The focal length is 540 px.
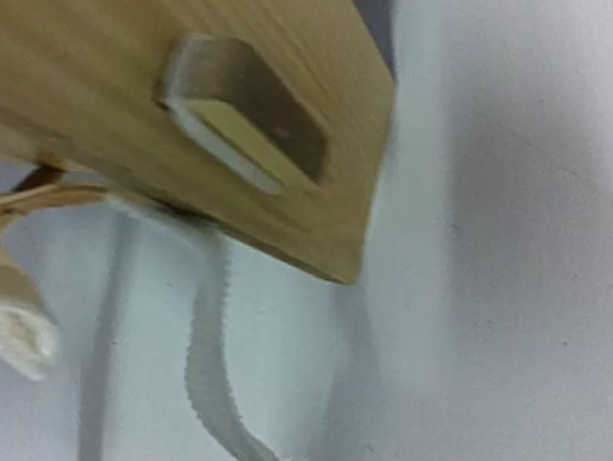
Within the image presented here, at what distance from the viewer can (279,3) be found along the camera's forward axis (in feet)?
0.370

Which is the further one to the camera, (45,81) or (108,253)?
(108,253)

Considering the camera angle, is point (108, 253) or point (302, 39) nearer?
point (302, 39)

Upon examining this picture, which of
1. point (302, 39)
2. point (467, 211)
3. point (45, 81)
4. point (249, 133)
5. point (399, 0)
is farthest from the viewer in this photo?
point (399, 0)

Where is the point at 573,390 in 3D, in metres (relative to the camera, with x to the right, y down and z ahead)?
(0.069, 0.042, 0.123)

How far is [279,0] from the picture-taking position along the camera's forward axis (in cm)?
11.3

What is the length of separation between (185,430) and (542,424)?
106 millimetres

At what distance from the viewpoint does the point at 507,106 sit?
0.149 metres

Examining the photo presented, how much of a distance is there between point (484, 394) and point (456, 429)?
0.038ft

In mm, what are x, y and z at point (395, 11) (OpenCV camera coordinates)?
(31, -74, 171)

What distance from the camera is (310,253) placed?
0.135m

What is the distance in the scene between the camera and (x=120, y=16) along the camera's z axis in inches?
3.01

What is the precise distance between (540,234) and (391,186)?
0.046 metres

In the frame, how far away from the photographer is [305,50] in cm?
12.4

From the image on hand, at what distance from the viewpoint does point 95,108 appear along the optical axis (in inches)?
2.96

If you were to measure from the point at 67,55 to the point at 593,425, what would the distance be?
5.58 inches

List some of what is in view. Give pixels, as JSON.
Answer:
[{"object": "tie", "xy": [206, 368]}]

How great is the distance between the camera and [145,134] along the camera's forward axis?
0.085 metres
